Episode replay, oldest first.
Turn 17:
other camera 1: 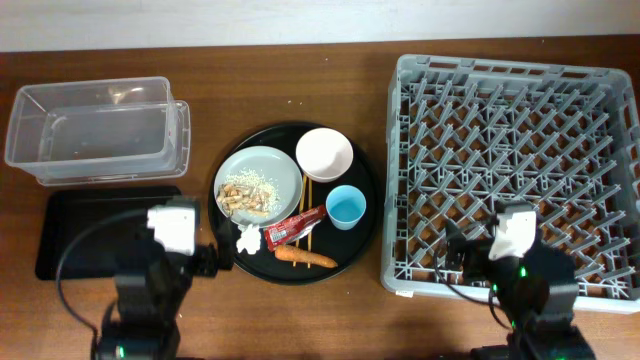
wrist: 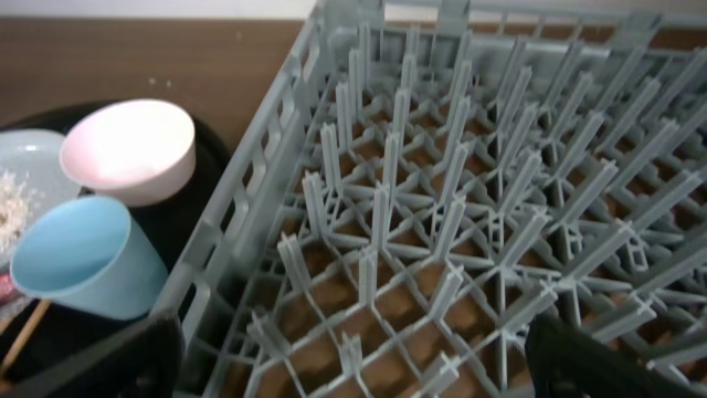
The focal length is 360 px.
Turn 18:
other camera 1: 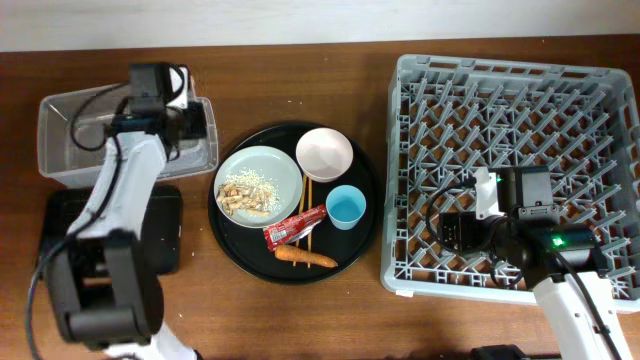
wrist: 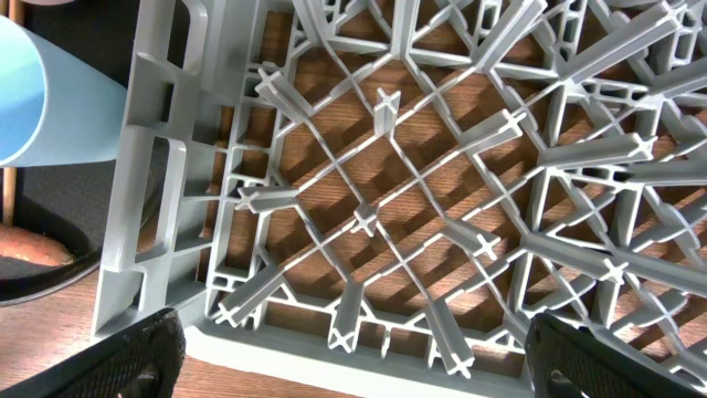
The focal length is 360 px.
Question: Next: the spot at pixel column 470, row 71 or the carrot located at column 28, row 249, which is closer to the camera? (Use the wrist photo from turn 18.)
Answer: The spot at pixel column 470, row 71

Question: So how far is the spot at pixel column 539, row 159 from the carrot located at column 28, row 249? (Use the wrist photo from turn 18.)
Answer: 36.4 cm

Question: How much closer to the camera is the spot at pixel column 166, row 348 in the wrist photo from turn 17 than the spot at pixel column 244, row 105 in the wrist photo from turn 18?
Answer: 16.0 cm

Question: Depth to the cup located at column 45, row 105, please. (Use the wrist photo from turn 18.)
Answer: 17.6 cm

